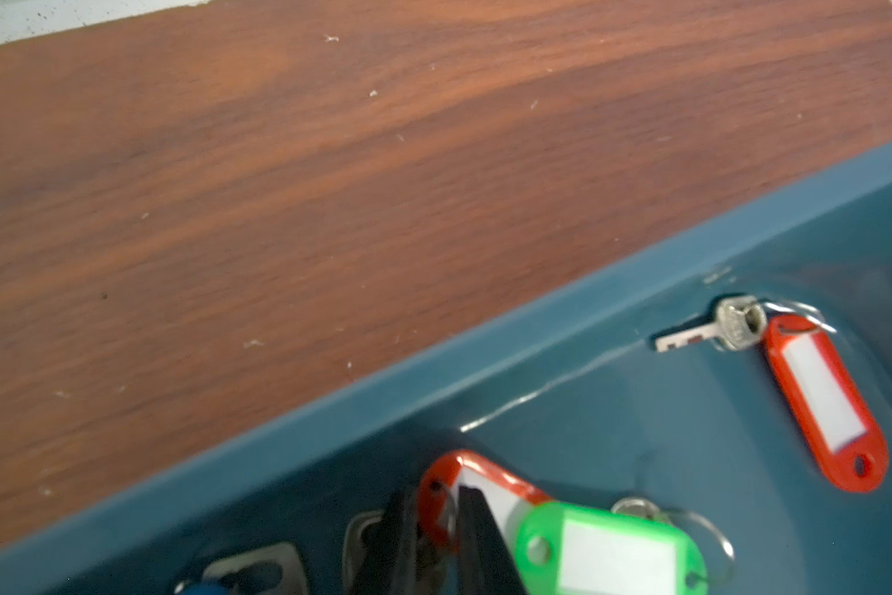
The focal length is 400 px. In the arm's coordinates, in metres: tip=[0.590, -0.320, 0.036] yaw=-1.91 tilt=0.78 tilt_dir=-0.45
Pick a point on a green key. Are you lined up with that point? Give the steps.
Green key: pixel (582, 552)
Spot straight below the gripper: (428, 492)
Gap right in the image ≈ 0.035 m
Gap up in the image ≈ -0.012 m
Image right, in the arm's axes = (cos(yaw), sin(yaw)) = (cos(-1.91), sin(-1.91)) = (-0.333, -0.943)
Image up, in the arm's axes = (-sin(yaw), cos(yaw)) = (0.943, -0.333)
Move = gap right * image right + gap up * image up = 0.035 * (-0.333, -0.943) + (-0.012) * (0.943, -0.333) = (-0.023, -0.029) m
Target = tip + move = (0.590, -0.320) + (-0.023, -0.029) = (0.567, -0.349) m
Distance to move = sqrt((-0.023)^2 + (-0.029)^2) = 0.037 m
Lined up (within 0.02 m)? 0.037 >= 0.02, so no
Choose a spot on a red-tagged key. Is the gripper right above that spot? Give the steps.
Red-tagged key: pixel (841, 431)
Spot straight below the gripper: (428, 492)
Gap right in the image ≈ 0.115 m
Gap up in the image ≈ 0.012 m
Image right, in the arm's axes = (cos(yaw), sin(yaw)) = (cos(-1.91), sin(-1.91)) = (-0.333, -0.943)
Image up, in the arm's axes = (-sin(yaw), cos(yaw)) = (0.943, -0.333)
Move = gap right * image right + gap up * image up = 0.115 * (-0.333, -0.943) + 0.012 * (0.943, -0.333) = (-0.027, -0.112) m
Target = tip + move = (0.590, -0.320) + (-0.027, -0.112) = (0.563, -0.432) m
Distance to move = sqrt((-0.027)^2 + (-0.112)^2) = 0.115 m
Lined up (within 0.02 m)? 0.115 >= 0.02, so no
